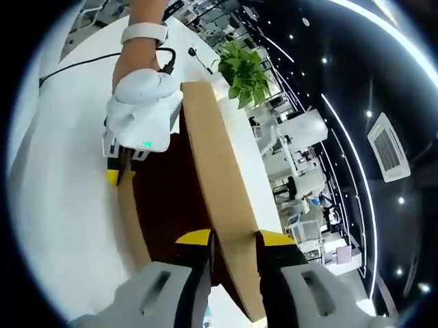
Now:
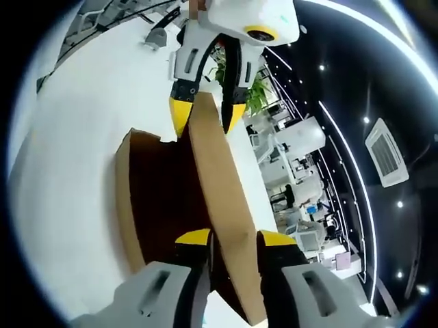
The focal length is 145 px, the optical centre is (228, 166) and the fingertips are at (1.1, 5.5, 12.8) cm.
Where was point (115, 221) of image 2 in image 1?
[119, 216]
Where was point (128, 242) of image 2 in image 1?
[132, 236]
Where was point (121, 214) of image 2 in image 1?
[124, 211]
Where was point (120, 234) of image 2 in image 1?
[123, 228]
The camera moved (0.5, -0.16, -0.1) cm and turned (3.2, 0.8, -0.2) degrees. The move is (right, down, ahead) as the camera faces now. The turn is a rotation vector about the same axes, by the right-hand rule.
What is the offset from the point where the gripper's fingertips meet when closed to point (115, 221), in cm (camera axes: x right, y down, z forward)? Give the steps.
Same point in image 1: (119, 216)
Lens distortion: too large to triangulate
Depth ~ 18.4 cm
Right of the camera ~ -20.1 cm
Down from the camera ~ 9.7 cm
Offset = (right, down, depth) - fingertips = (-20.1, 9.7, 18.4) - (1.1, 5.5, 12.8) = (-21.2, 4.2, 5.6) cm
Is that point where the fingertips would close? no
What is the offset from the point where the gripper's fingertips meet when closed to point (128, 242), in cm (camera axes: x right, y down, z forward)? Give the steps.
Same point in image 1: (132, 236)
Lens distortion: too large to triangulate
Depth ~ 16.3 cm
Right of the camera ~ -15.7 cm
Down from the camera ~ 12.0 cm
Offset = (right, down, depth) - fingertips = (-15.7, 12.0, 16.3) - (1.1, 5.5, 12.8) = (-16.8, 6.5, 3.5) cm
Is that point where the fingertips would close? no
